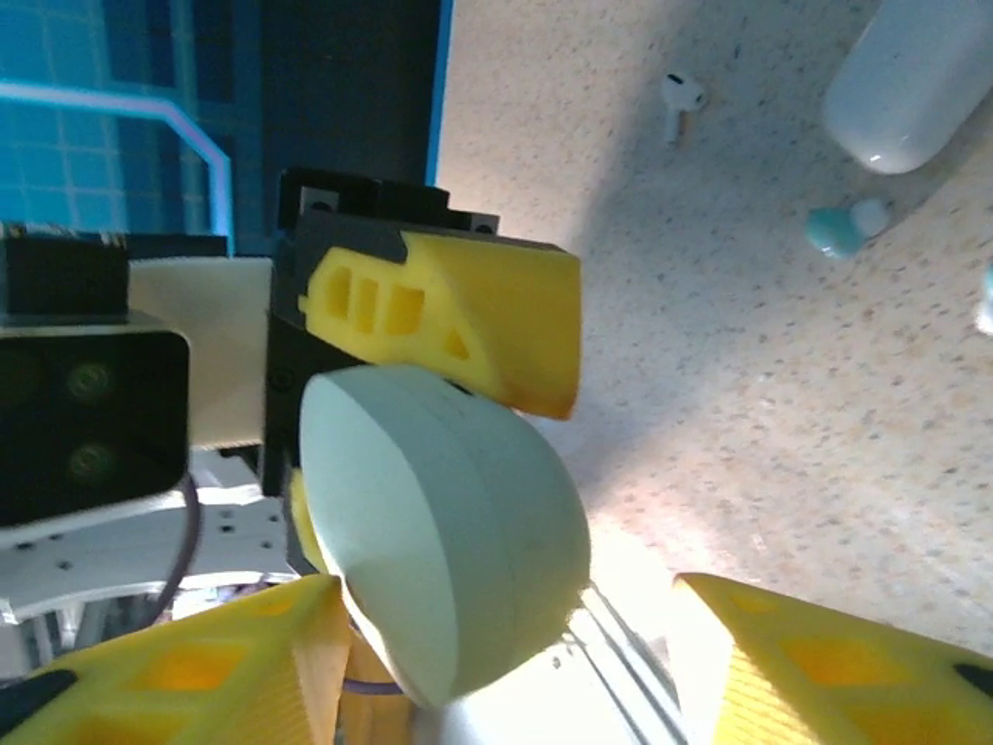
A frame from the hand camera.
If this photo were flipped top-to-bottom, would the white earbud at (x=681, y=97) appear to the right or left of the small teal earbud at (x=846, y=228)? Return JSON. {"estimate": "left"}
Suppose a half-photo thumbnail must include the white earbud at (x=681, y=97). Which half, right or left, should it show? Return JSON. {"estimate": "right"}
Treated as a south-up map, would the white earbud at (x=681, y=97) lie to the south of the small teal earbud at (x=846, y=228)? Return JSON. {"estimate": "yes"}
